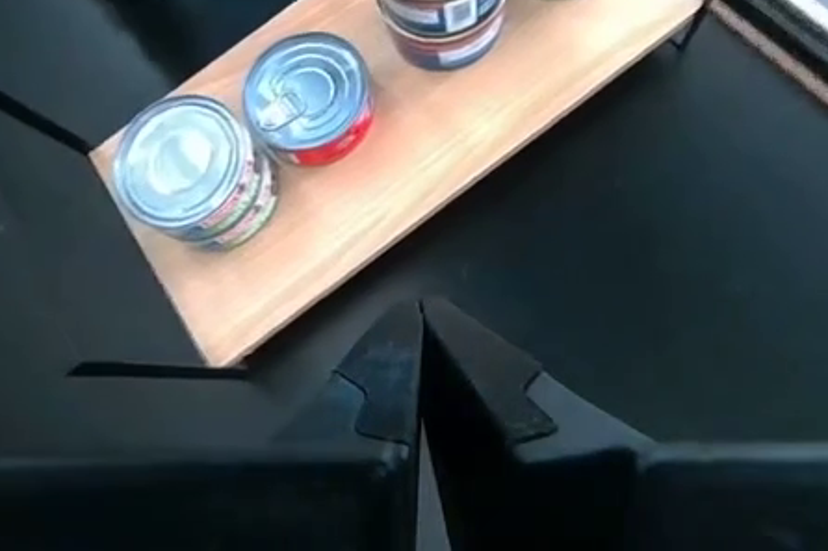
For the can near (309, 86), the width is 8.3 cm.
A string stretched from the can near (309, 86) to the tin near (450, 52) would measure 9.4 cm.
